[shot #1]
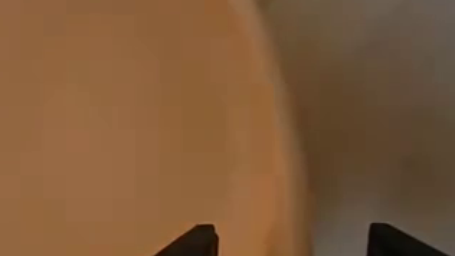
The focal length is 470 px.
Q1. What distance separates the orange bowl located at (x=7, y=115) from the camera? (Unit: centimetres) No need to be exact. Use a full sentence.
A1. The orange bowl located at (x=7, y=115) lies at roughly 16 centimeters from the camera.

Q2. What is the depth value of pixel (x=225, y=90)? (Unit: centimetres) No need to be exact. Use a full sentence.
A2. The estimated depth of pixel (x=225, y=90) from the camera is 13 centimeters.

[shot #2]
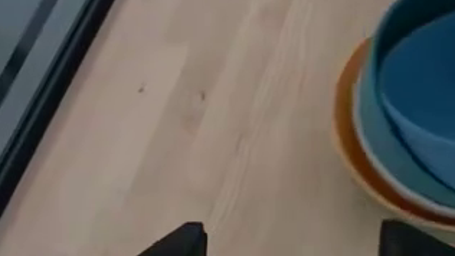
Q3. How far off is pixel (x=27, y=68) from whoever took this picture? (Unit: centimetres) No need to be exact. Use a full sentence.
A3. Pixel (x=27, y=68) lies at roughly 170 centimeters from the camera.

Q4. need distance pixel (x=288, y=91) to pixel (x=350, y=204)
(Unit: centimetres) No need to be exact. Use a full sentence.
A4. The distance separating pixel (x=288, y=91) and pixel (x=350, y=204) is roughly 13 centimeters.

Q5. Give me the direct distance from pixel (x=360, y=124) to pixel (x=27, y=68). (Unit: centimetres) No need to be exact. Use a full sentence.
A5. The 3D distance between pixel (x=360, y=124) and pixel (x=27, y=68) comes to 161 centimeters.

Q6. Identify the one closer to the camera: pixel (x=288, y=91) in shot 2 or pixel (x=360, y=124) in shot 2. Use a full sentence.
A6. Pixel (x=288, y=91) in shot 2 and pixel (x=360, y=124) in shot 2 differ in depth, and the closer of them is pixel (x=360, y=124) in shot 2.

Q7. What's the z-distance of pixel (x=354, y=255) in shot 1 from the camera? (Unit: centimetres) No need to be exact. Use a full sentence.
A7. The picture puts pixel (x=354, y=255) in shot 1 at a depth of 13 centimeters.

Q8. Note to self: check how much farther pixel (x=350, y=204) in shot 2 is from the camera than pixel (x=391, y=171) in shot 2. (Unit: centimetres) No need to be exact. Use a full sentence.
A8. The offset in depth of pixel (x=350, y=204) in shot 2 relative to pixel (x=391, y=171) in shot 2 is 8 centimeters.

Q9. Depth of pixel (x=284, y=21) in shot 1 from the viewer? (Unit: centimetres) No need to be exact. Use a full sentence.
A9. Pixel (x=284, y=21) in shot 1 is at a depth of 13 centimeters.

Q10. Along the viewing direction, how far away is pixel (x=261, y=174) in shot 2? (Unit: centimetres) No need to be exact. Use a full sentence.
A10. The camera's distance to pixel (x=261, y=174) in shot 2 comes out to 41 centimeters.

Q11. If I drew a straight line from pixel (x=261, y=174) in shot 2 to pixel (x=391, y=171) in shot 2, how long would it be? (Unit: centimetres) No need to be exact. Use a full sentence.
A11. Measured in 3D, the distance from pixel (x=261, y=174) in shot 2 to pixel (x=391, y=171) in shot 2 is 14 centimeters.

